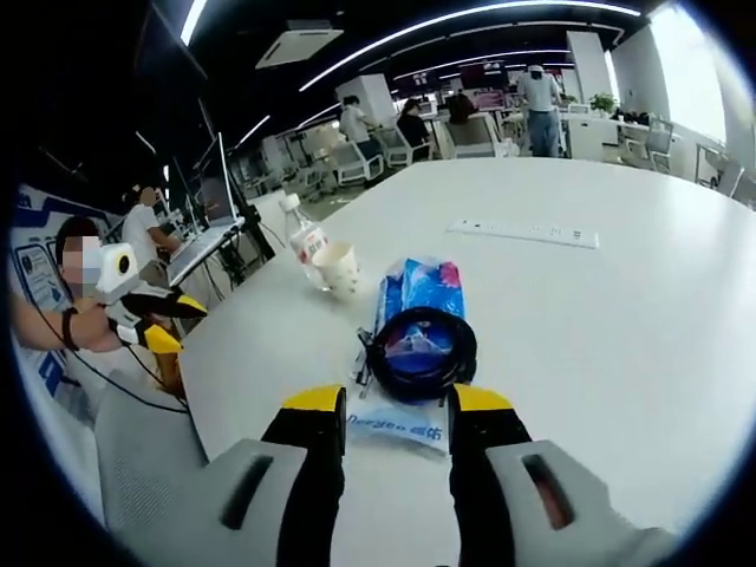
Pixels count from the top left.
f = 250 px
the paper cup broader than 10 cm
(yes/no) Answer: No.
Could you work out the distance between the bottle at (305, 235) and the thin white strip at (315, 77)? Answer: 570.9 cm.
Which of the thin white strip at (315, 77) or the paper cup is the shorter distance from the camera? Answer: The paper cup.
